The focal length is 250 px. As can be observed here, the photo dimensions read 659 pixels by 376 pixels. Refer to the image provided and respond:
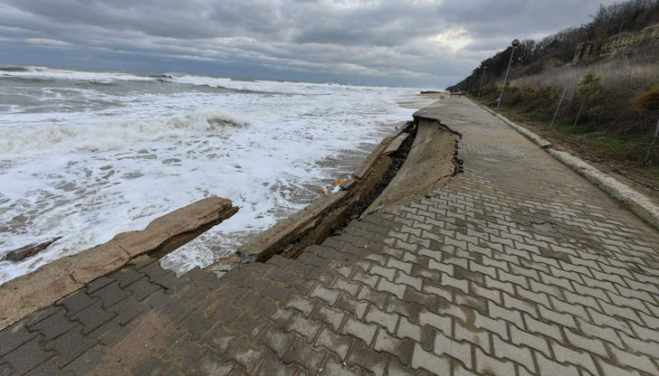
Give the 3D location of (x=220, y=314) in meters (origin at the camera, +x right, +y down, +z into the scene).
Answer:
(-0.87, 1.02, 2.04)

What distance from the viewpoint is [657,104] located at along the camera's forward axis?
6387 mm

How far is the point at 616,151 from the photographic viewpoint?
7.21 m

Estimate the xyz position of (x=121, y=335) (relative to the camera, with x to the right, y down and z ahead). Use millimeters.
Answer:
(-1539, 1096, 1889)

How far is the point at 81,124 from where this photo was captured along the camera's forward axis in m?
11.0

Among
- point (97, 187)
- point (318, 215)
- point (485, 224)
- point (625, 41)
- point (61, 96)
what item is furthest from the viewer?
point (625, 41)

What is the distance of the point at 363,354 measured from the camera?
1.74 m

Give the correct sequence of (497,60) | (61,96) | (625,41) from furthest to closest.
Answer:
(497,60) → (625,41) → (61,96)

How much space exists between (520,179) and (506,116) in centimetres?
1369

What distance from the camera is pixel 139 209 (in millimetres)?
5148

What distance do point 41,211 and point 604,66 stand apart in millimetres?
24532

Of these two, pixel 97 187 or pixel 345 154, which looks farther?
pixel 345 154

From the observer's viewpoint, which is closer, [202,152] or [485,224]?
[485,224]

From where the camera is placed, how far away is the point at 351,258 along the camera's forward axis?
9.09 feet

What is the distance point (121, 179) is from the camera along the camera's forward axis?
6488mm

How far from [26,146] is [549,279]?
1355 centimetres

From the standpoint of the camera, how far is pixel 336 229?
475cm

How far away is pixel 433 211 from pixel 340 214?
1683 millimetres

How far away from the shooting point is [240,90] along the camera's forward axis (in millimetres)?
39875

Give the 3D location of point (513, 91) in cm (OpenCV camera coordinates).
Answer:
(1507, -789, 2086)

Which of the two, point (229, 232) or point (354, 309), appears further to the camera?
point (229, 232)

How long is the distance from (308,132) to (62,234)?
10.3 meters

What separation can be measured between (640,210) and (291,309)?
547cm
